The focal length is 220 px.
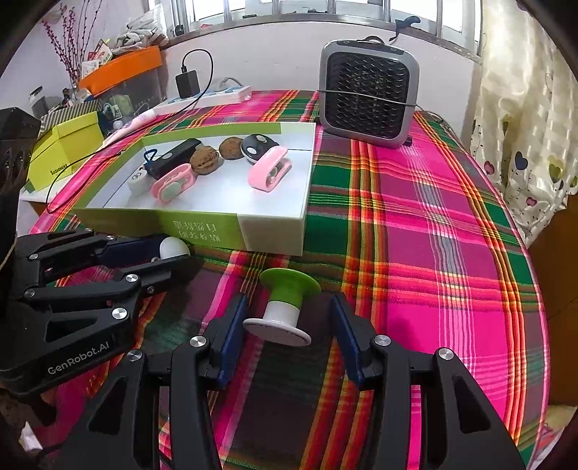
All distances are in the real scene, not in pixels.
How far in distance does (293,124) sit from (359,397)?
9.46 inches

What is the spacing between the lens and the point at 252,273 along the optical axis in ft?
0.46

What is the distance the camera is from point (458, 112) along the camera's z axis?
398 mm

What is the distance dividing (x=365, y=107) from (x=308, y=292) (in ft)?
0.71

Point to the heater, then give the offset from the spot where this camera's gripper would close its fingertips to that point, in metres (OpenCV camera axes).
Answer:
(369,94), offset (0.089, -0.200, 0.066)

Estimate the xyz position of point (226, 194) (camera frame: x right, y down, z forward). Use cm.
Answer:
(-5.5, -4.3, 19.1)

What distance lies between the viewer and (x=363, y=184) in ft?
0.64

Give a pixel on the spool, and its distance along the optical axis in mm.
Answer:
[285, 307], 103 mm

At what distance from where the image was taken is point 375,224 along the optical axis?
16.3 cm

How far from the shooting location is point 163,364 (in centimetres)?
6.3

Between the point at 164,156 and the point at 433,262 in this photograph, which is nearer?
the point at 433,262

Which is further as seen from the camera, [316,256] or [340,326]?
[316,256]

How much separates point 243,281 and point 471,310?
16.3 cm

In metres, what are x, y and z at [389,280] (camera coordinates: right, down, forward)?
(0.066, 0.025, 0.133)

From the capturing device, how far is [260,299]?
5.13 inches

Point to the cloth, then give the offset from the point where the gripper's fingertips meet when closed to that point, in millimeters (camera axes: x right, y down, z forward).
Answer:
(415, 253), offset (94, -28, 15)

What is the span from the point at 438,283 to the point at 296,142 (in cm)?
19.5

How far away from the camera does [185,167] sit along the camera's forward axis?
0.659 feet

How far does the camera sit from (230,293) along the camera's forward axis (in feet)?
0.44

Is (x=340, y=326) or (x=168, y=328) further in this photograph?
(x=168, y=328)
